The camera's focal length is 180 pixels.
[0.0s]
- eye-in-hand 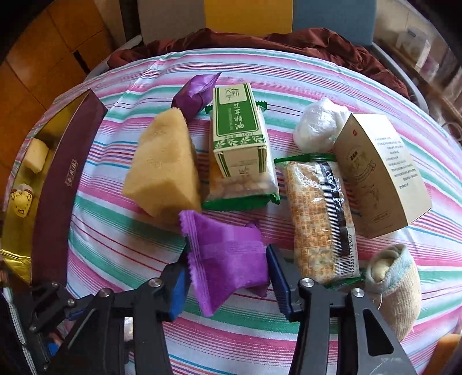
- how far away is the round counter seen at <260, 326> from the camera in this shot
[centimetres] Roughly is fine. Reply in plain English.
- 10 cm from the camera.
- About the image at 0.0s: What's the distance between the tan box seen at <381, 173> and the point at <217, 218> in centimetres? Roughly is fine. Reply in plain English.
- I get 13 cm.
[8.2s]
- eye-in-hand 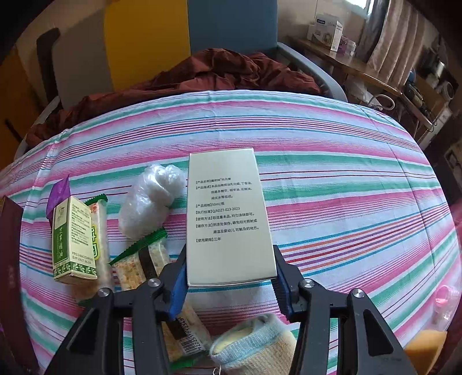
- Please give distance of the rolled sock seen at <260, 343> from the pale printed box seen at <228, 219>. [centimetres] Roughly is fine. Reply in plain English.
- ~8 cm
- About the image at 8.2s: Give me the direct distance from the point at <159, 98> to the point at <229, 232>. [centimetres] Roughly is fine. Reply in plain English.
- Straight line: 29 cm.
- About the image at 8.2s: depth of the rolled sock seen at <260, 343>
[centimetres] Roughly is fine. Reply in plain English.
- Approximately 8 cm.
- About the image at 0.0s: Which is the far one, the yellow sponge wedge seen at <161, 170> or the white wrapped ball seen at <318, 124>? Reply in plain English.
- The farther one is the white wrapped ball.
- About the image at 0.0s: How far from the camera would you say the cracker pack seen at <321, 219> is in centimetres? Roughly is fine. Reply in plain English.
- Roughly 11 cm.
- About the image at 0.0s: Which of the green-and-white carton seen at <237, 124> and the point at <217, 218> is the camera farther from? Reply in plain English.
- I'd go with the point at <217, 218>.
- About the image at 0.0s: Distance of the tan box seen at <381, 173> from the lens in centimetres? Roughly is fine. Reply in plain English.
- 9 cm from the camera.
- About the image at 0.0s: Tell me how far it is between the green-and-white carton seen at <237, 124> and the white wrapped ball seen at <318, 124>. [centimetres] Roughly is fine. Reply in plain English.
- Roughly 7 cm in a straight line.
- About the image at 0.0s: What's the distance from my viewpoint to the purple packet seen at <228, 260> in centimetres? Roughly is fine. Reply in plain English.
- Roughly 9 cm from the viewpoint.
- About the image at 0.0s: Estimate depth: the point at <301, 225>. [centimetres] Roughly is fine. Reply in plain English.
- 11 cm, roughly.
